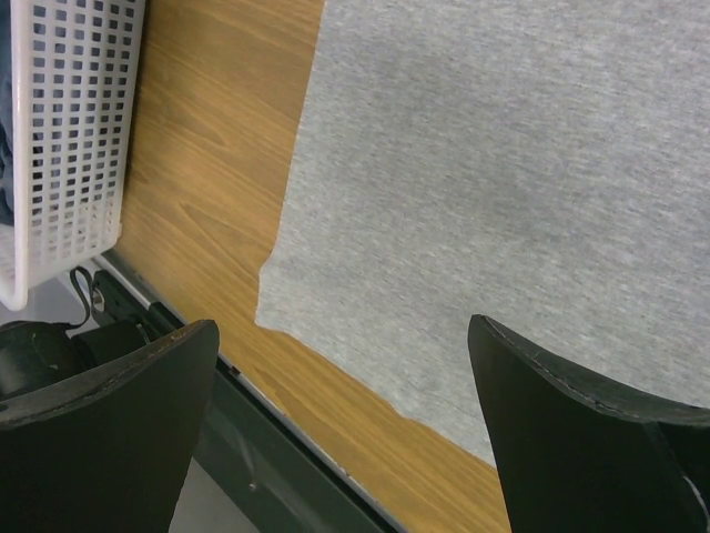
Prompt: Is the surface at (616, 233) nearer the camera than the surface at (448, 375), or is it the reverse?
Response: the surface at (616, 233)

Prompt: what is distance of the surface at (183, 307) to the camera
Response: ~16.4 inches

Prompt: Which object lies further away from the lens, the surface at (123, 39) or the surface at (433, 309)?
Response: the surface at (123, 39)

Prompt: Am I right that the surface at (530, 350) is closer to the camera than the surface at (571, 297), or not?
Response: yes

